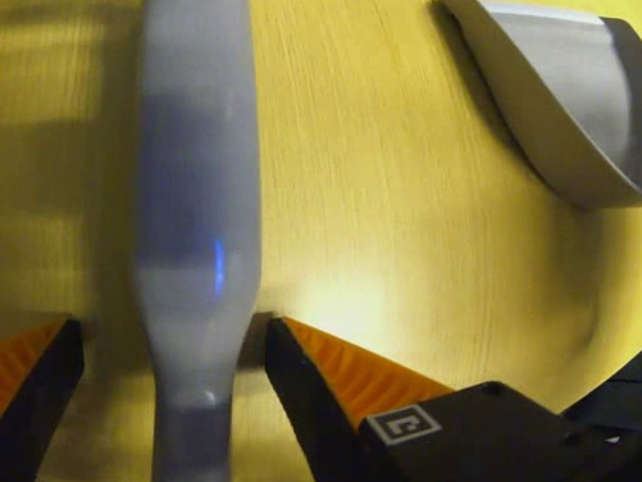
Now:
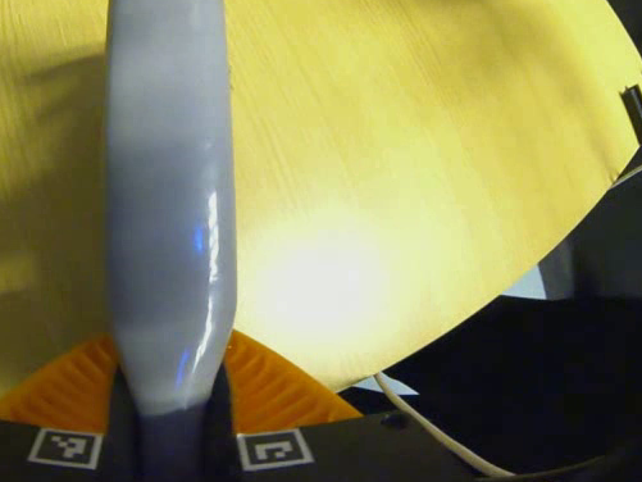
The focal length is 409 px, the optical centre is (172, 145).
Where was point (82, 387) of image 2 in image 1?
on the gripper
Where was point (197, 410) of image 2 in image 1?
on the gripper
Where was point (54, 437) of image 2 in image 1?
on the gripper
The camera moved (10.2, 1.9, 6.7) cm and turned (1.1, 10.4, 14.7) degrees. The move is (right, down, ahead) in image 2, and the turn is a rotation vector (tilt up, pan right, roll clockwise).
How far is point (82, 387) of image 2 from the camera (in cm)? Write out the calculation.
In image 1: it moves with the camera, so can't triangulate
Estimated depth ≈ 9.2 cm
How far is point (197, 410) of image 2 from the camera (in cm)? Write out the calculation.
In image 1: it moves with the camera, so can't triangulate
Estimated depth ≈ 8.9 cm
